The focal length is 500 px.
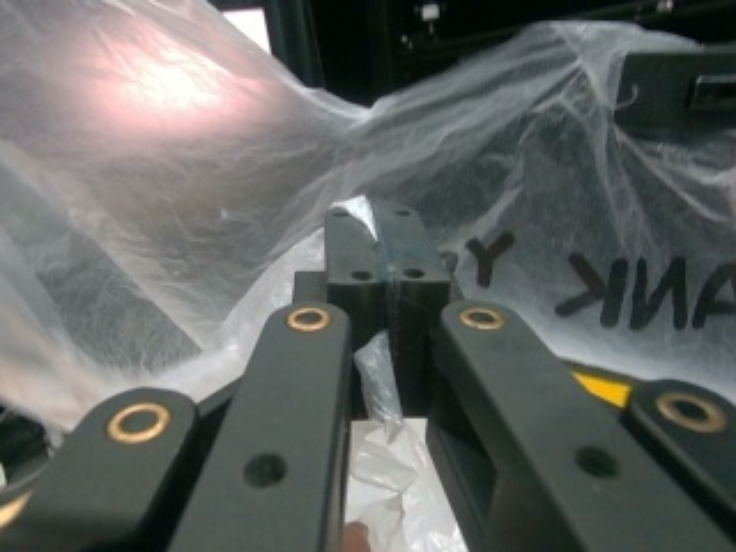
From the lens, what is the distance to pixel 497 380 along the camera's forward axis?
0.217 feet

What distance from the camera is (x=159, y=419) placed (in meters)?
0.060

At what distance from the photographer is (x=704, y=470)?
55 mm

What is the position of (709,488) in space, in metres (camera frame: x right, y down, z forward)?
(0.035, 0.022, 0.053)

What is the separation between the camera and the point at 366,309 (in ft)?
0.294

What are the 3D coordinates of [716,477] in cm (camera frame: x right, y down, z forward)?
(3.6, 2.1, 5.4)

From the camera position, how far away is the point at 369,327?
9.1 centimetres

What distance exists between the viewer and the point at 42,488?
50 mm

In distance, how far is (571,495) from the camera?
0.050 meters

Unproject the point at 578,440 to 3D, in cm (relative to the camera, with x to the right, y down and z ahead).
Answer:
(2.3, 1.8, 5.6)

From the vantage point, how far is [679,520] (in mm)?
47

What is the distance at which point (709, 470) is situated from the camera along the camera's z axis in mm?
55

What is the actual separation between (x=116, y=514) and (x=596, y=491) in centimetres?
4.7

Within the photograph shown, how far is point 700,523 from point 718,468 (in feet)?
0.035
